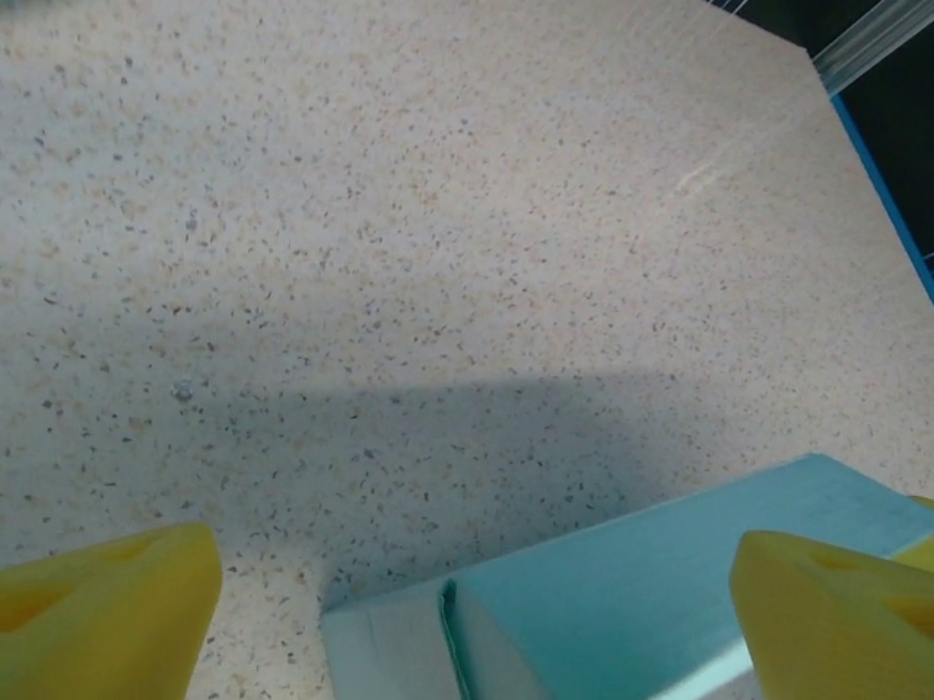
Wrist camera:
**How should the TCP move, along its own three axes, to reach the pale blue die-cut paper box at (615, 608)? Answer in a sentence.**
The TCP reaches the pale blue die-cut paper box after a tool-frame translation of 3.0 centimeters to the right, 3.0 centimeters down and 1.4 centimeters forward.

